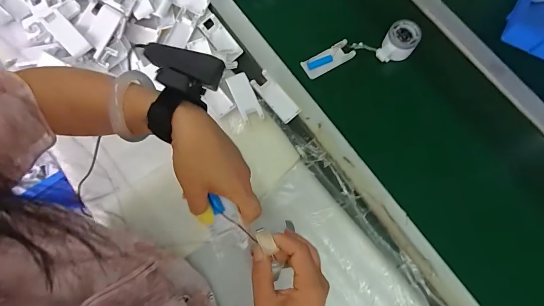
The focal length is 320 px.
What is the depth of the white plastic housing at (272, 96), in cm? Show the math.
Edge pixels: (253, 79), (290, 121)
True size ≈ 10.6 cm
Apparent size = √((290 − 253)² + (121 − 79)²) = 56 px
Distance from the camera = focal length × true size / apparent size = 320 × 10.6 / 56 = 60.6 cm
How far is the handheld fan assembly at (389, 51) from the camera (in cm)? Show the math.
Edge pixels: (305, 72), (421, 33)
True size ≈ 23.3 cm
Apparent size = √((421 − 305)² + (72 − 33)²) = 122 px
Distance from the camera = focal length × true size / apparent size = 320 × 23.3 / 122 = 61.1 cm
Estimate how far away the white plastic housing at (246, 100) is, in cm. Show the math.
Edge pixels: (241, 72), (262, 117)
True size ≈ 9.2 cm
Apparent size = √((262 − 241)² + (117 − 72)²) = 50 px
Distance from the camera = focal length × true size / apparent size = 320 × 9.2 / 50 = 58.9 cm
